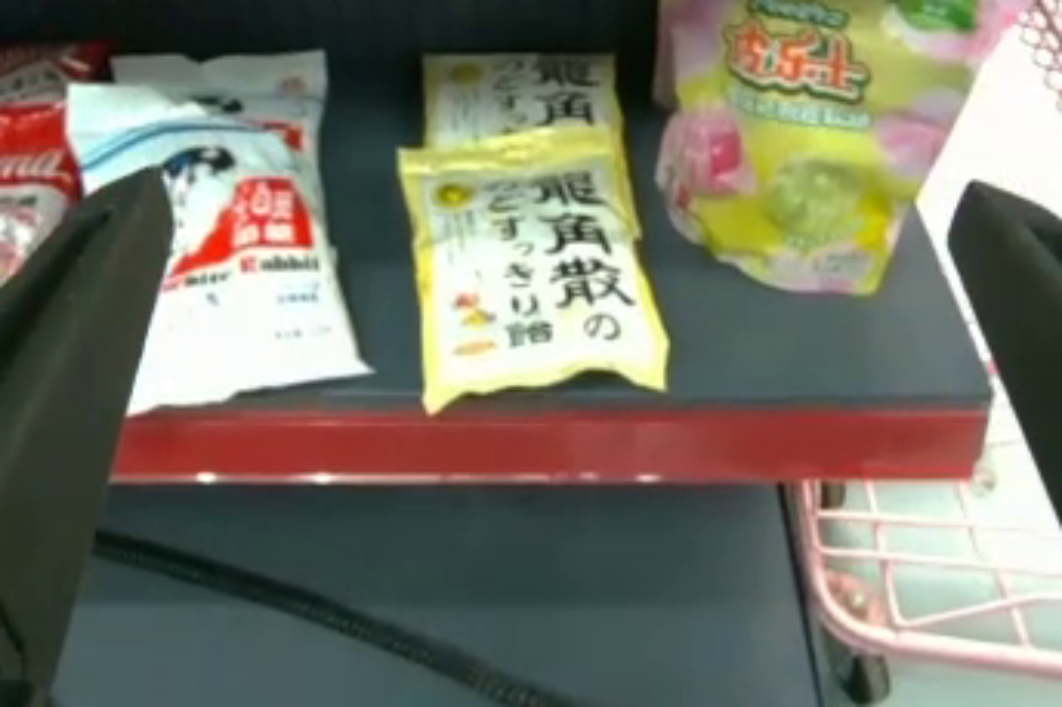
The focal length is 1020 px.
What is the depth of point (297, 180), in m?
0.561
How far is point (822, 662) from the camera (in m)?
0.882
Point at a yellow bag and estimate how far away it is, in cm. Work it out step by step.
Pixel: (538, 310)
Opposite edges: (417, 279), (635, 256)
Apparent span = √((635 - 417)² + (279 - 256)²) = 219 px
True span ≈ 11.9 cm
Depth = focal length × true span / apparent span = 1020 × 11.9 / 219 = 55.4 cm
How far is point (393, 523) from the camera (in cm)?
88.2
